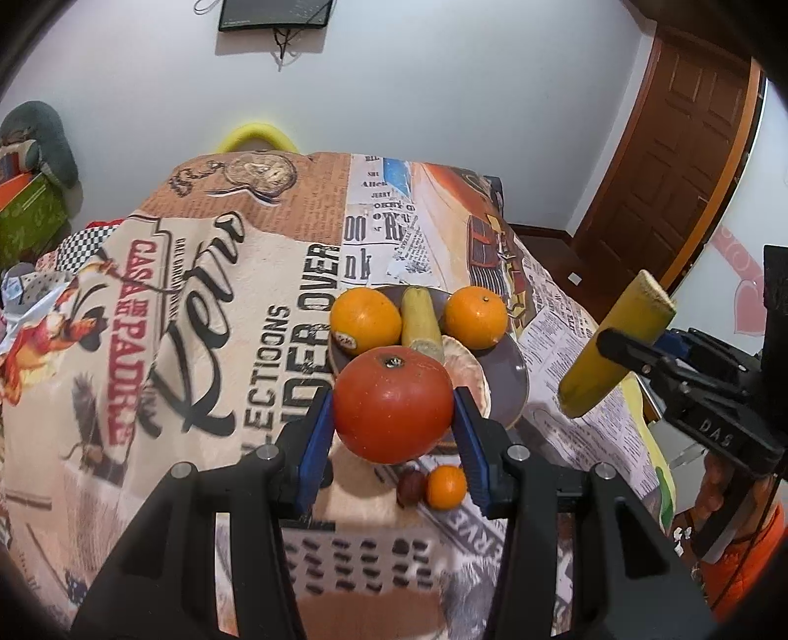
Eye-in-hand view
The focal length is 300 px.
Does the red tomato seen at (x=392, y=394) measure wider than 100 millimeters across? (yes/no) No
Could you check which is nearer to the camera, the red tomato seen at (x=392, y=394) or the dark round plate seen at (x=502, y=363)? The red tomato
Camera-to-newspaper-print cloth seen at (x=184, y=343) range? Approx. 219 millimeters
